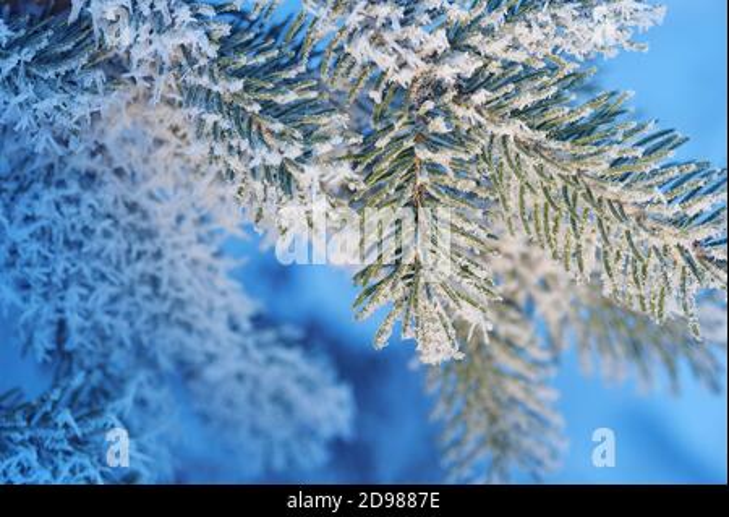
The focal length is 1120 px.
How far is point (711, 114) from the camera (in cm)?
36.3
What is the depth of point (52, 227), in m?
0.269
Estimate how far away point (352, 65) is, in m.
0.226
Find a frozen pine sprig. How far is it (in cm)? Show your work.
Pixel: (499, 402)
Endpoints: (494, 482), (504, 305)
Span in pixels = sqrt((504 - 494)**2 + (482 - 305)**2) = 177 px
True span ~ 4.8 cm
Distance = focal length * true span / span in pixels = 1120 * 4.8 / 177 = 30.4 cm
